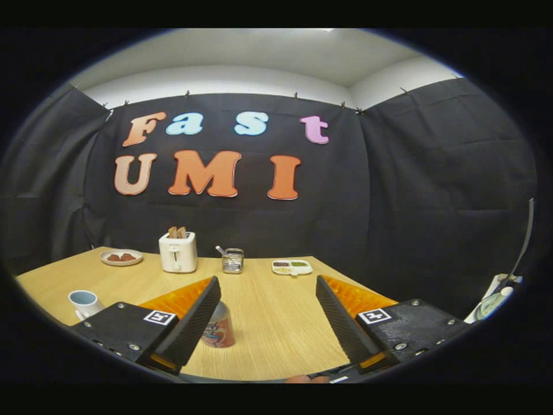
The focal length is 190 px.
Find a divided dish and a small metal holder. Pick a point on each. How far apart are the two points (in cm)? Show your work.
Divided dish: at (292, 267), depth ≈ 75.8 cm
Small metal holder: at (232, 261), depth ≈ 71.9 cm
Offset in the image plane ≈ 25.1 cm
Depth offset = 75.8 − 71.9 = 3.9 cm
Total distance = √(offset in the image plane² + depth offset²) = √(25.1² + 3.9²) = 25.4 cm
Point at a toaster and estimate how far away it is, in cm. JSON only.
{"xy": [178, 252], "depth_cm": 63.7}
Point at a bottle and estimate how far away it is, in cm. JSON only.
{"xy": [219, 329], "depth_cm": 24.0}
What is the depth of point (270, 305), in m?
0.462
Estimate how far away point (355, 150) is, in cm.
104.8
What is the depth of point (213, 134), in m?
0.980
